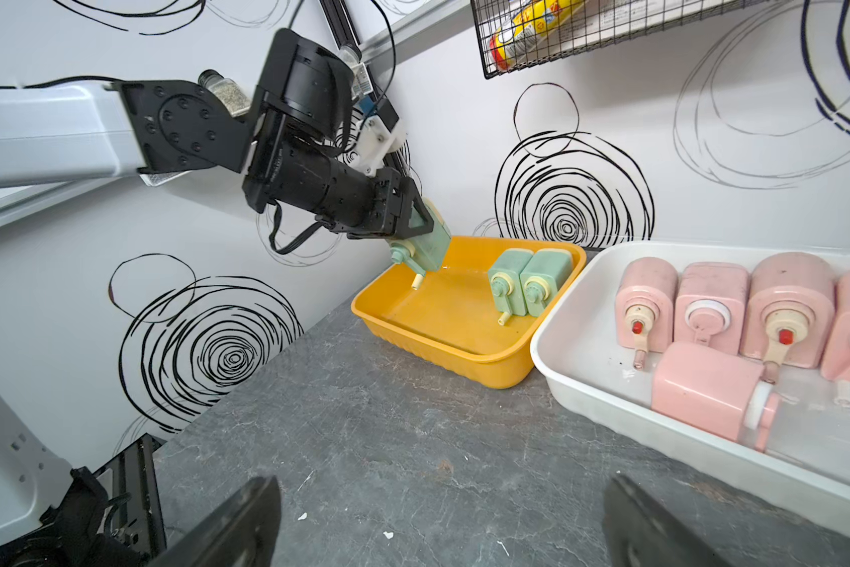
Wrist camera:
I'm aiming for the pale green sharpener at (505, 271): left or right from here? -> Right.
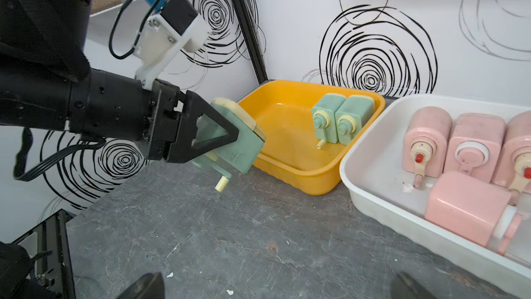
I'm aiming for the pale green sharpener at (354, 113): left or right from here? -> Right.
